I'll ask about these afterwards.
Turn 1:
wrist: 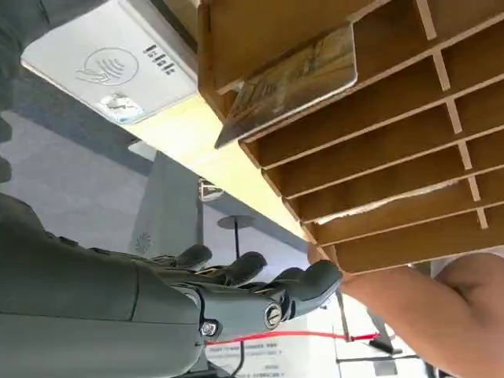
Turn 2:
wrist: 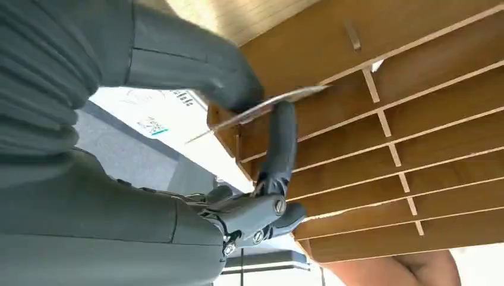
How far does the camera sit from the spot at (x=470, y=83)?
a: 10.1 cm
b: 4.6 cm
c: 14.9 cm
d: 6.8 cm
c
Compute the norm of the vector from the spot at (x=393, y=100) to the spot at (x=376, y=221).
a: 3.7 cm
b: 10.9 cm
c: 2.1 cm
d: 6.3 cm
b
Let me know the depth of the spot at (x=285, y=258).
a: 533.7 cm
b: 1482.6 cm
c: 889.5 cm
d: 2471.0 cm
a
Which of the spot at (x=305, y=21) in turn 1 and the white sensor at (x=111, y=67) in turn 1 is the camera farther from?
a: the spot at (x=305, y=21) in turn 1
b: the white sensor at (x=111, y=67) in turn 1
b
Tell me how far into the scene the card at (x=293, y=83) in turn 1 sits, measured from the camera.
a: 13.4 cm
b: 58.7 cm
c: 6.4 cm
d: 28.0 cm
a
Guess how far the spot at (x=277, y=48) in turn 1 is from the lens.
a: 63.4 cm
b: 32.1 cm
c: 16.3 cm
c
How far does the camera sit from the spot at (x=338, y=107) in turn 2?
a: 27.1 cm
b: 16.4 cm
b
